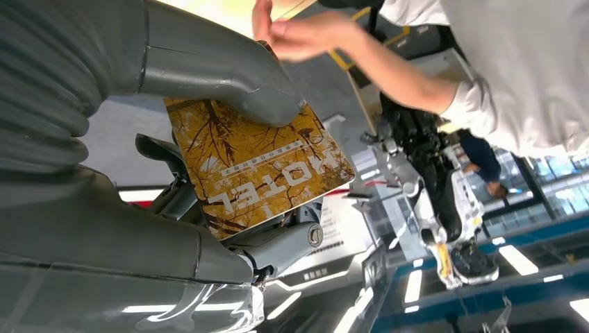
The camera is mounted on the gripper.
How far is point (129, 103) from where the picture was taken?
A) 5.8 meters
B) 1.9 meters
C) 3.3 meters
Answer: B) 1.9 meters
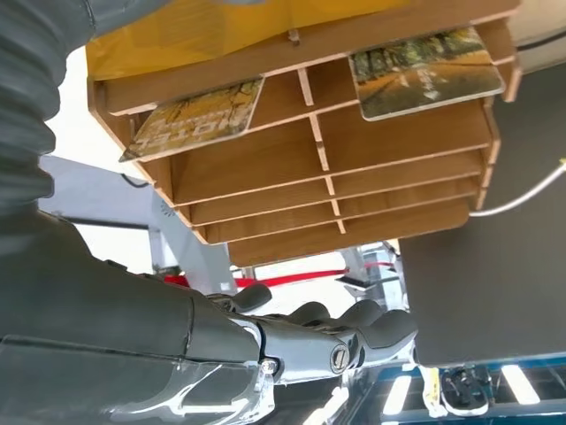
How far is point (94, 72) from where the picture was taken?
A) 0.4 meters
B) 0.2 meters
Answer: B) 0.2 meters
